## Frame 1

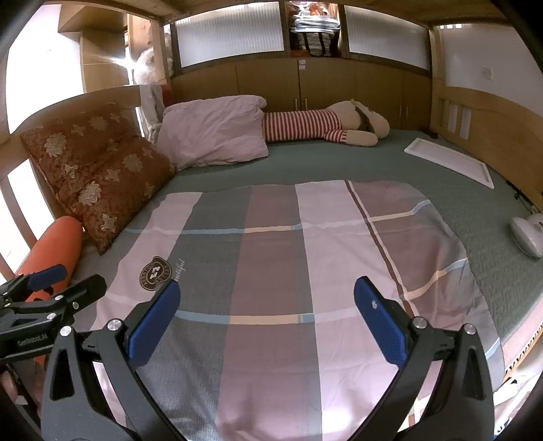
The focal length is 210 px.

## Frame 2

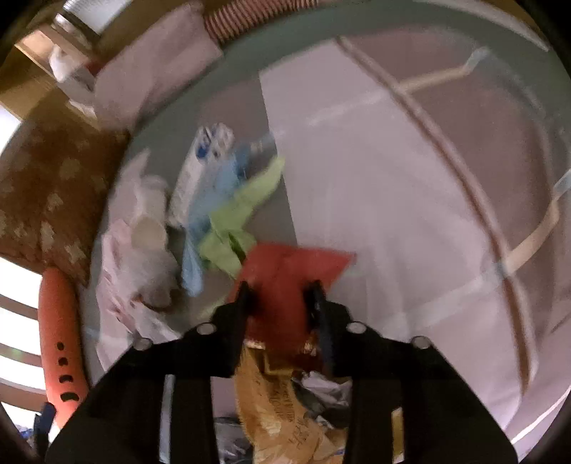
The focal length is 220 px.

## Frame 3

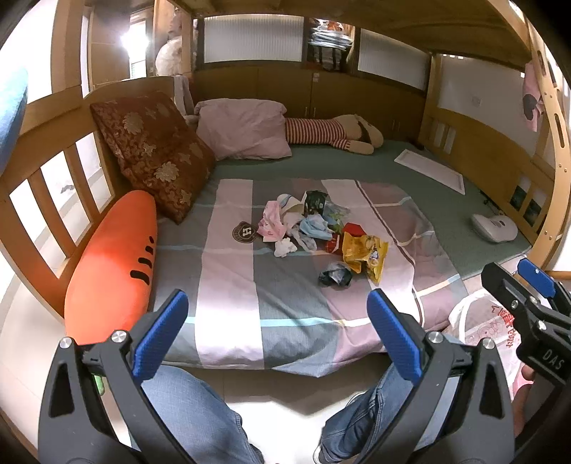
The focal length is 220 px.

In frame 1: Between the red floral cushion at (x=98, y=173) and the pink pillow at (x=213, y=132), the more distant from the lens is the pink pillow.
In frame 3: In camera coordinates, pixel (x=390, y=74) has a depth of 125 cm.
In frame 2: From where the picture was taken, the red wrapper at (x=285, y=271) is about 12 cm away.
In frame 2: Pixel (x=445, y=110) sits 15 cm from the camera.
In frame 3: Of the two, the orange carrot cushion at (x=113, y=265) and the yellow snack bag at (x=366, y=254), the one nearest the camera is the orange carrot cushion.
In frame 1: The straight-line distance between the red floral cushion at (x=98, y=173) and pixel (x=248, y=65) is 108 cm.
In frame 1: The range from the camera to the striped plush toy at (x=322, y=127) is 92 cm.
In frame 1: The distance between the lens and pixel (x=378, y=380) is 17 cm.
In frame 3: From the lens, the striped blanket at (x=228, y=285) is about 47 cm away.
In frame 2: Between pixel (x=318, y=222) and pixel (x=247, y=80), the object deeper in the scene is pixel (x=247, y=80).
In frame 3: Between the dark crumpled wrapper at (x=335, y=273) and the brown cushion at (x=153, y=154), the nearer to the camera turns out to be the dark crumpled wrapper.
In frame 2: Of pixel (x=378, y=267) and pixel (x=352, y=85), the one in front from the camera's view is pixel (x=378, y=267).
